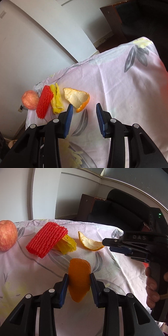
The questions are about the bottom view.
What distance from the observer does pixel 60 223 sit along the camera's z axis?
0.241 m

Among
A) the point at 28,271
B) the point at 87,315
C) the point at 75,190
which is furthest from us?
the point at 75,190

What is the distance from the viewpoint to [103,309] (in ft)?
0.376

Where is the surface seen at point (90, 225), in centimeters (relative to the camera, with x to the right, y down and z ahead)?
(2.4, -9.4, 27.4)

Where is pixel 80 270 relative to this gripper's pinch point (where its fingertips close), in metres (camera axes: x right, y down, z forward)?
(0.002, -0.014, -0.012)

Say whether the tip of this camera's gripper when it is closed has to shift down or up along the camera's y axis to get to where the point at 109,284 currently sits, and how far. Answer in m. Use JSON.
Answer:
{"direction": "down", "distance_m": 0.027}

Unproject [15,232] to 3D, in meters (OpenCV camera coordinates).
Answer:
(-0.167, -0.051, 0.137)

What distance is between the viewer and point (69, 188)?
892mm

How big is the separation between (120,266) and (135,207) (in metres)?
1.135

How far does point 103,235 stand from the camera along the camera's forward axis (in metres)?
0.277

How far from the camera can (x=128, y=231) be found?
0.361ft

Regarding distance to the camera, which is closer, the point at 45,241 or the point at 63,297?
the point at 63,297

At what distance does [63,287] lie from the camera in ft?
0.268

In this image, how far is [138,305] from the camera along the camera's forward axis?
0.048 m

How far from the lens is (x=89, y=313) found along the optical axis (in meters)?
0.105

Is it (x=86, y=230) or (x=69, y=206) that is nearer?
(x=86, y=230)

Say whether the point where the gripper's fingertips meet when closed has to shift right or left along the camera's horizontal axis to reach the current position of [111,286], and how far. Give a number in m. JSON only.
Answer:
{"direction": "right", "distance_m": 0.068}

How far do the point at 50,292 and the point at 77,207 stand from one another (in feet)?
4.851

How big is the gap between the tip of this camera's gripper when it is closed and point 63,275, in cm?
3.5

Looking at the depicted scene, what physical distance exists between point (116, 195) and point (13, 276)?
1388 mm

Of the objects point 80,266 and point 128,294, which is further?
point 80,266

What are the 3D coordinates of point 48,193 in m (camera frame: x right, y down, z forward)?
(-0.334, -0.584, 0.574)

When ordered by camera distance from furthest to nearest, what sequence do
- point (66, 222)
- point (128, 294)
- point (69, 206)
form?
point (69, 206) → point (66, 222) → point (128, 294)

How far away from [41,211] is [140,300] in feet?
3.157

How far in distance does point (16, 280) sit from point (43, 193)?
2.605ft

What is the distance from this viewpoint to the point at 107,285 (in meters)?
0.153

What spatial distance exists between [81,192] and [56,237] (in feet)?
4.436
